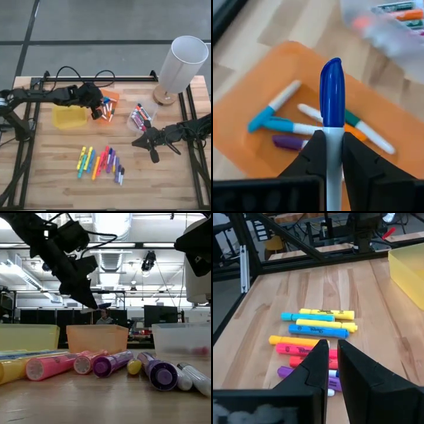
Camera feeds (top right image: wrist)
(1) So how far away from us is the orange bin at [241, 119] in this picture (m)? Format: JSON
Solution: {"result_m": 0.231}
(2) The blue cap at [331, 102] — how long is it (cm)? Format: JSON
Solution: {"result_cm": 3.6}
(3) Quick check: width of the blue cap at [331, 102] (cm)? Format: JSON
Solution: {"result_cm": 1.3}
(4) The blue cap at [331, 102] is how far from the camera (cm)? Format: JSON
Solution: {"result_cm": 9.7}
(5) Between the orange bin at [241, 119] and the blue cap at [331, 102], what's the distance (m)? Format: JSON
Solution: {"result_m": 0.168}
